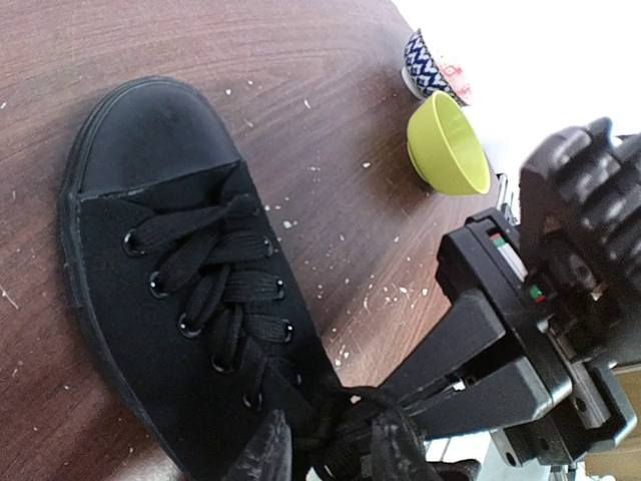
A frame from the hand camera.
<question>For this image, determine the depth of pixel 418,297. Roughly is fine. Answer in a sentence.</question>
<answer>The depth is 27cm.</answer>
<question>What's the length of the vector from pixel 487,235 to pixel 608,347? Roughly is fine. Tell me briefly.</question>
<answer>Estimated: 7cm.</answer>
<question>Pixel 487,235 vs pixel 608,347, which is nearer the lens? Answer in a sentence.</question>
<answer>It looks like pixel 608,347 is nearer.</answer>
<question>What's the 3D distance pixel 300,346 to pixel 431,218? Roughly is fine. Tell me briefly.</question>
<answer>Roughly 24cm in a straight line.</answer>
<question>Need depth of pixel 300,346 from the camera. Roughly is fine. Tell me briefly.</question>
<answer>12cm.</answer>
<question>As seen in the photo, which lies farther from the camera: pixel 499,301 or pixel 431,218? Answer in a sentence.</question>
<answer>The farther one is pixel 431,218.</answer>
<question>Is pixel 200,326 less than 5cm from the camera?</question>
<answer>No.</answer>
